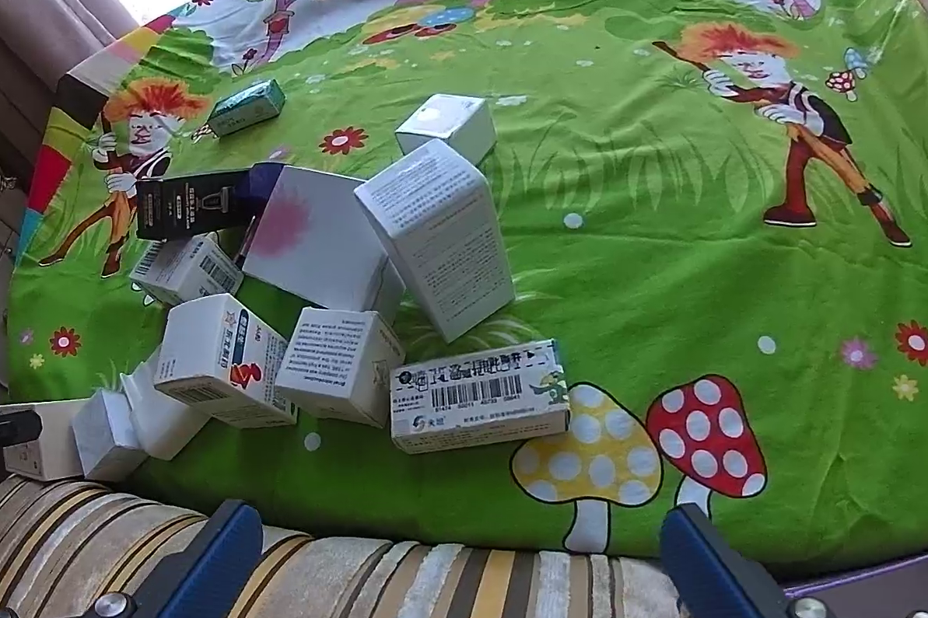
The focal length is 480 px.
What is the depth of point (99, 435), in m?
0.225
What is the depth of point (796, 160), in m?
0.234
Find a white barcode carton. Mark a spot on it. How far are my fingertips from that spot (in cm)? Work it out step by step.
Where the fingertips would meet: pixel (463, 498), depth: about 12.9 cm
White barcode carton: pixel (505, 393), depth: about 19.3 cm
Ahead = object depth - fingertip depth = 19.3 - 12.9 = 6.4 cm
Right of the fingertips: about 1.7 cm
Down from the fingertips: about -2.5 cm
Distance = sqrt(ahead^2 + right^2 + down^2) = sqrt(6.4^2 + 1.7^2 + (-2.5)^2) = 7.1 cm
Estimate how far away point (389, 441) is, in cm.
22.2
